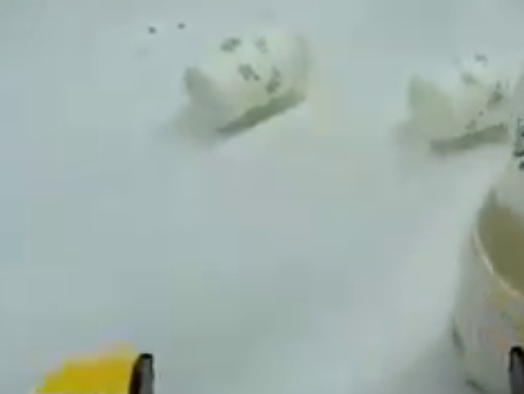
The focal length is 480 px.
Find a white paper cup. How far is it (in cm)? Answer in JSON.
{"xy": [256, 74], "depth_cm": 35.4}
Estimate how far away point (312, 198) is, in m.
0.314
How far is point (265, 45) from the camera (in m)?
0.360
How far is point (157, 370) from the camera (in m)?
0.210
